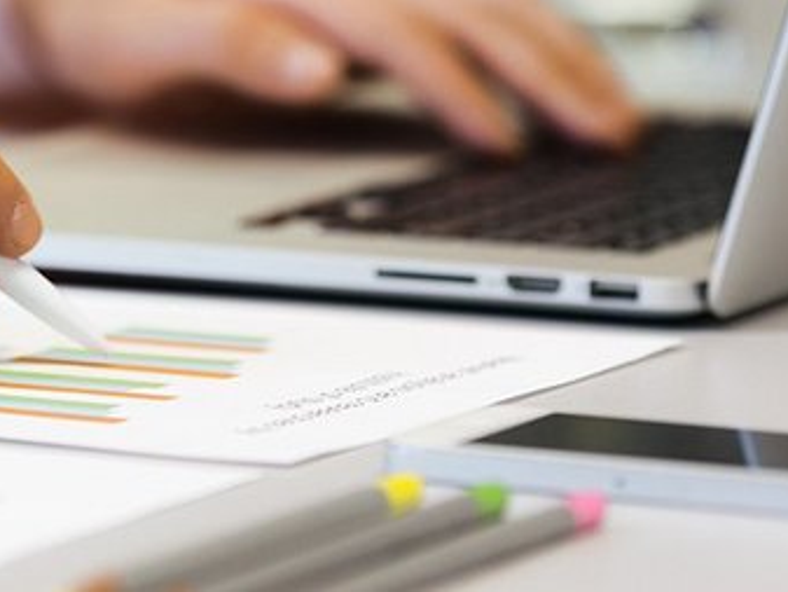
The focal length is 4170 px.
camera-to-laptop keyboard distance:
105.0 cm.
